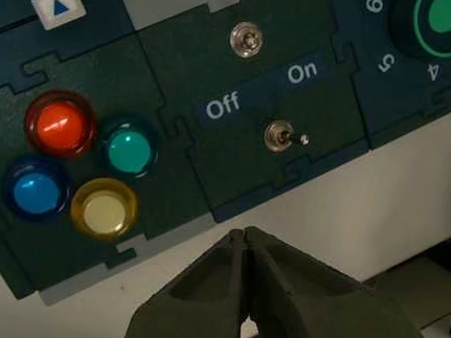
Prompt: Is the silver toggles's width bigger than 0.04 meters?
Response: No.

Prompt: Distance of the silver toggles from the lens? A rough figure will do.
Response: From the lens, the silver toggles is about 0.23 meters away.

